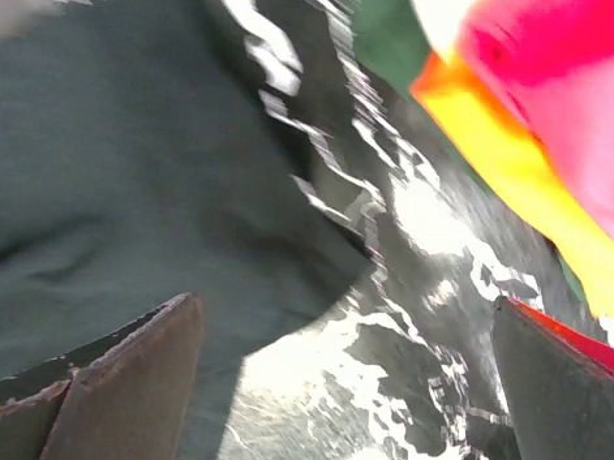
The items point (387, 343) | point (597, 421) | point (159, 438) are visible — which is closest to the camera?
point (597, 421)

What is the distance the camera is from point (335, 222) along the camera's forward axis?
25.1 centimetres

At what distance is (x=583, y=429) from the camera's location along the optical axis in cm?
8.7

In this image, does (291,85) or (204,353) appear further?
(204,353)

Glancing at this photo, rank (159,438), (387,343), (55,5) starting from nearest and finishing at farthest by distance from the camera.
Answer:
(159,438) → (55,5) → (387,343)

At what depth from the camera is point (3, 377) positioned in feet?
0.967

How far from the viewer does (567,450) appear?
0.093 meters

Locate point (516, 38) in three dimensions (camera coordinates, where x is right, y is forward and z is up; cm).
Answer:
(6.3, 14.9, 5.7)

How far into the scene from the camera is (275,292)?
10.48 inches

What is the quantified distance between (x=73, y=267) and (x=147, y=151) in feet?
0.246

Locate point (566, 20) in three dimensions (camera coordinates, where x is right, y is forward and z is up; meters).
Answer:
(0.074, 0.141, 0.060)

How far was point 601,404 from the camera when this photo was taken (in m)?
0.080

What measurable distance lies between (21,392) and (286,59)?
0.586 feet

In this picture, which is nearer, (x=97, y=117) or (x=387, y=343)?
(x=97, y=117)

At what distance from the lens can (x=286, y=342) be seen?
0.907 feet

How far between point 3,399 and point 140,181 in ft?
0.590

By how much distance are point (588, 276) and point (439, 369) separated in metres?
0.109

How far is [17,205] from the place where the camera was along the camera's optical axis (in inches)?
10.19

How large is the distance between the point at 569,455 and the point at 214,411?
235mm

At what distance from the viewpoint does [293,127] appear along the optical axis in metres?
0.237

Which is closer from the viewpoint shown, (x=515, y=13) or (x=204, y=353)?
(x=515, y=13)

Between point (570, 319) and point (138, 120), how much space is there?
240 mm

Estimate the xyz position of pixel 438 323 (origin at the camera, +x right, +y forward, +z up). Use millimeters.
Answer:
(71, 267, -50)
